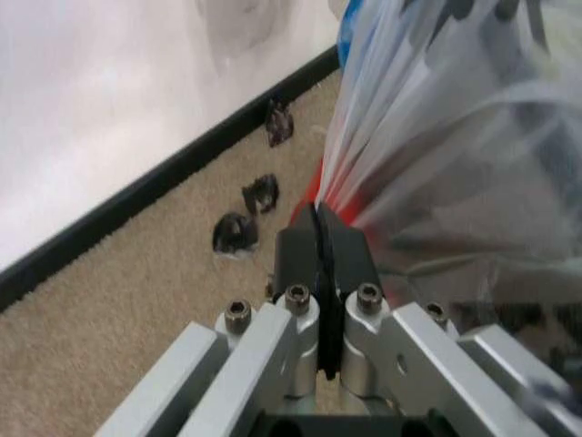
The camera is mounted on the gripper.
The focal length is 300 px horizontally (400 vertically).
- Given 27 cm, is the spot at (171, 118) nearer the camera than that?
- no
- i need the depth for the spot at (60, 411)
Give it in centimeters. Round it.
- about 37 cm
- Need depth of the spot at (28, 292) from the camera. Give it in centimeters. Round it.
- about 43 cm
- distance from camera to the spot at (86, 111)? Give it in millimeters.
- about 350 mm
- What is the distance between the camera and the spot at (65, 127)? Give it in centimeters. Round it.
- about 34 cm
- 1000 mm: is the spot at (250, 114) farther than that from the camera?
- no
